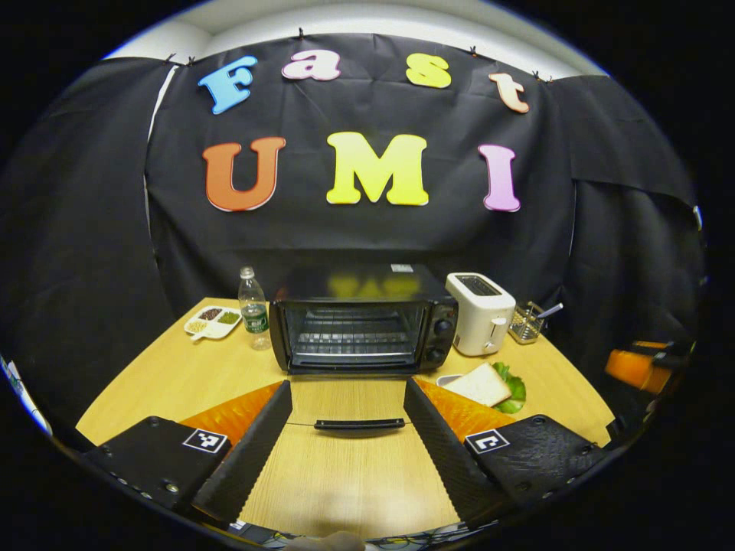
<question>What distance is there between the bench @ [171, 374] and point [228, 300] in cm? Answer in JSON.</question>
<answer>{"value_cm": 40.1}</answer>
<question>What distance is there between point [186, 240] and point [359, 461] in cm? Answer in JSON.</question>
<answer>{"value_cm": 93.9}</answer>
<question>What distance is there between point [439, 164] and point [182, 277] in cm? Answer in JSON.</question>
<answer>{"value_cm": 108.9}</answer>
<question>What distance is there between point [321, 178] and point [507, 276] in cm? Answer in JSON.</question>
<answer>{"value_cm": 82.0}</answer>
